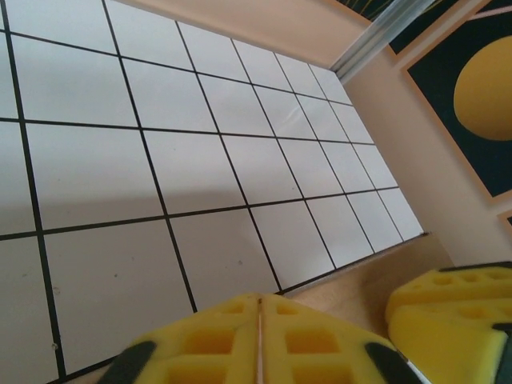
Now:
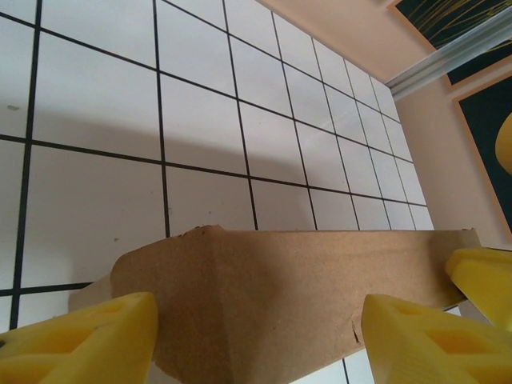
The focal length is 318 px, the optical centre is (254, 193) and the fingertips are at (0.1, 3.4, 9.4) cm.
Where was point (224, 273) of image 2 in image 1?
out of view
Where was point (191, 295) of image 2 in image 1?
out of view
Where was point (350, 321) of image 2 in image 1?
out of view
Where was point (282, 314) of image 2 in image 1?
out of view
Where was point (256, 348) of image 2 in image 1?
out of view
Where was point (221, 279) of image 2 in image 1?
out of view
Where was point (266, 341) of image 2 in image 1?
out of view
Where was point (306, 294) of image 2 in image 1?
out of view
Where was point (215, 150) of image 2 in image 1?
[115, 197]
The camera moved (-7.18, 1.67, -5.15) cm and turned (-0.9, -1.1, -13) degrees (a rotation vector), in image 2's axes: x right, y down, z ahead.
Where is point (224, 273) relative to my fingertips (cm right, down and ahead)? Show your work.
Same point in image 1: out of view, so can't triangulate
Depth by eye ≈ 9.0 cm
Right of the camera = (x - centre x) * depth / focal length = (224 - 254) * 9.0 / 318 = -0.8 cm
Down from the camera = (y - centre y) * depth / focal length = (273 - 193) * 9.0 / 318 = 2.3 cm
Offset = (right, down, depth) - fingertips = (-0.8, 2.3, 9.0) - (0.1, 3.4, 9.4) = (-0.9, -1.1, -0.4) cm
Between the fingers? maybe
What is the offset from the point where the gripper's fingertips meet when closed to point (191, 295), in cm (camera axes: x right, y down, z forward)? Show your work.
Same point in image 1: out of view, so can't triangulate
Depth by eye ≈ 9.1 cm
Right of the camera = (x - centre x) * depth / focal length = (191 - 254) * 9.1 / 318 = -1.8 cm
Down from the camera = (y - centre y) * depth / focal length = (295 - 193) * 9.1 / 318 = 2.9 cm
Offset = (right, down, depth) - fingertips = (-1.8, 2.9, 9.1) - (0.1, 3.4, 9.4) = (-1.9, -0.5, -0.3) cm
Between the fingers? yes
